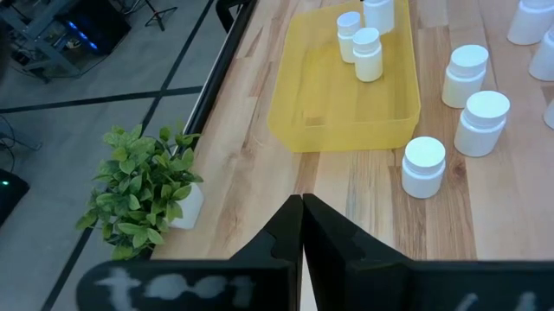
**Question:** What's the range from the camera to the yellow basket (metres)?
**Answer:** 0.426

**Question:** Guess the length of the bottle seen at [466, 69]. Use metres.
**Answer:** 0.076

